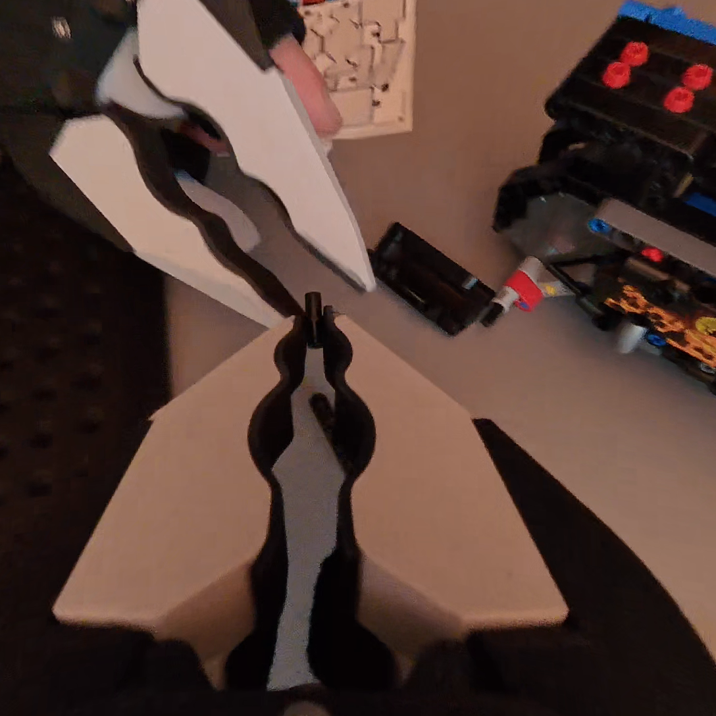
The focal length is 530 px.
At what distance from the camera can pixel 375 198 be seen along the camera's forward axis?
25.8 centimetres

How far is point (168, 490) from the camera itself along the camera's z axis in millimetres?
77

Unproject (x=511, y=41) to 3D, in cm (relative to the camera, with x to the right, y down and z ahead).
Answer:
(7.5, -15.9, 28.0)

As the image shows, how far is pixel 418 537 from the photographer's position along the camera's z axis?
0.07 m

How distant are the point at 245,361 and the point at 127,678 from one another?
0.06 metres

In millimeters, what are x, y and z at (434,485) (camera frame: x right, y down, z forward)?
(11, 20, 82)

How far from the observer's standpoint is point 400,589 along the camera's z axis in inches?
2.64

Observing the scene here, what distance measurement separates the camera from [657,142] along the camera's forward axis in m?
0.14

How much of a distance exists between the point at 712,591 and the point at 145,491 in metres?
0.17

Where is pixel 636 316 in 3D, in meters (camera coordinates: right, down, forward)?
(0.081, -0.012, 0.166)

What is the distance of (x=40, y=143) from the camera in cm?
16.4

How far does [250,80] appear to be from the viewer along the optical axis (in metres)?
0.14

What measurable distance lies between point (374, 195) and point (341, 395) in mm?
178

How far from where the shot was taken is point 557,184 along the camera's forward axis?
17.0 centimetres

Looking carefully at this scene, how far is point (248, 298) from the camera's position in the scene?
16.1 centimetres
